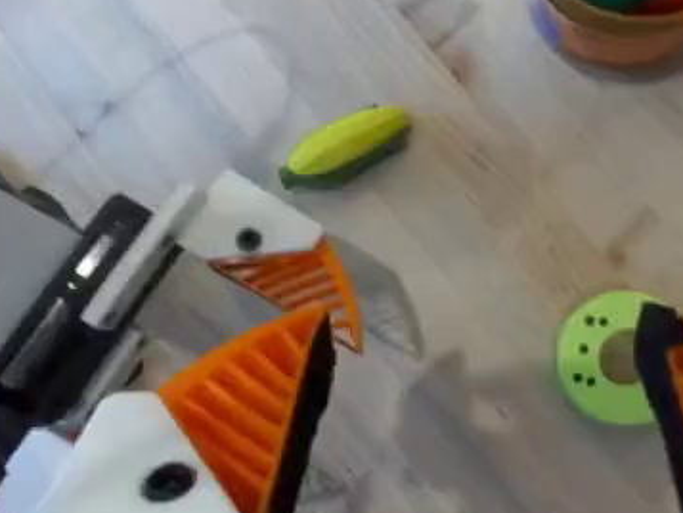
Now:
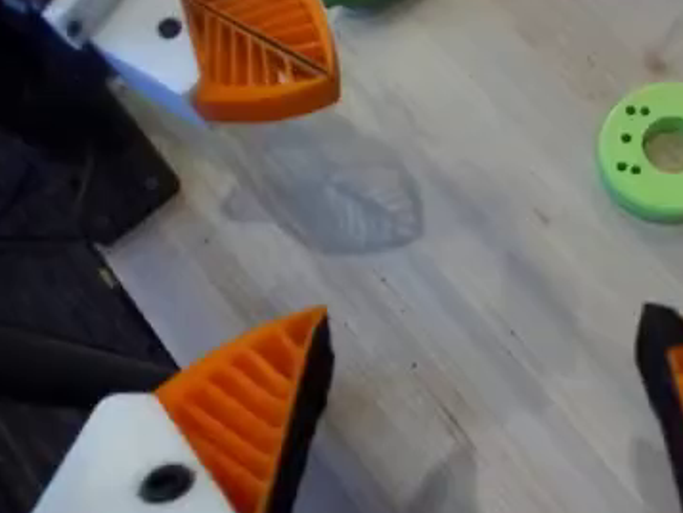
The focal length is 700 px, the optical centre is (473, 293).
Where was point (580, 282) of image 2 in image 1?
[536, 480]
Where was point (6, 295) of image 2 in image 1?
out of view
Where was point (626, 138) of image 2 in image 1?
[583, 349]
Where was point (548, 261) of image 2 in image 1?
[506, 458]
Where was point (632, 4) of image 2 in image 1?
[596, 190]
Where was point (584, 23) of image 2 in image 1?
[548, 209]
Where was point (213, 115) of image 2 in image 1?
hidden
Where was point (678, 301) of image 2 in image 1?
[624, 502]
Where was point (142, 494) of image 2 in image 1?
on the gripper
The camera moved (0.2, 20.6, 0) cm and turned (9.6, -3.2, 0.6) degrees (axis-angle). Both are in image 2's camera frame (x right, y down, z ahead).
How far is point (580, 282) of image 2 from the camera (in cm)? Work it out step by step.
In image 1: (536, 480)
Lens distortion: small
Corrected for the turn = (536, 480) rotated by (-9.6, 3.2, -0.6) degrees = (584, 614)
Shift in y = 614 - 282 = 332 px
Pixels from centre = 614 - 293 = 321 px
Depth = (focal length · move down - pixels from centre · move ahead) / shift = (700 · 20.6 - 321 · 0) / 332 = (14420 - 0) / 332 = 14420 / 332 = 43.4 cm
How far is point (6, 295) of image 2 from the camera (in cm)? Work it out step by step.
In image 1: out of view, so can't triangulate
Depth by eye ≈ 143.0 cm
